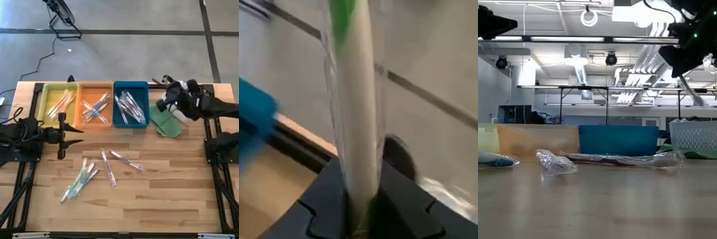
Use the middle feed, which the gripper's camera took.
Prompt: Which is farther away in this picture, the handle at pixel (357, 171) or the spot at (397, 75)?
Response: the spot at (397, 75)

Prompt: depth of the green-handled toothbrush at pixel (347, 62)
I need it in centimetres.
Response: roughly 7.6 cm

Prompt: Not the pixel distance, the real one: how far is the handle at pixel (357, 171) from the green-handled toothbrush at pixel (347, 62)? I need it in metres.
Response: roughly 0.026 m

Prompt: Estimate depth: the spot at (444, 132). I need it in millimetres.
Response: roughly 1786 mm

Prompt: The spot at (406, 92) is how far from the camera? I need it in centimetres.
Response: roughly 187.5 cm

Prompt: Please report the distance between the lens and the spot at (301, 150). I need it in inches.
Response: roughly 13.7 in

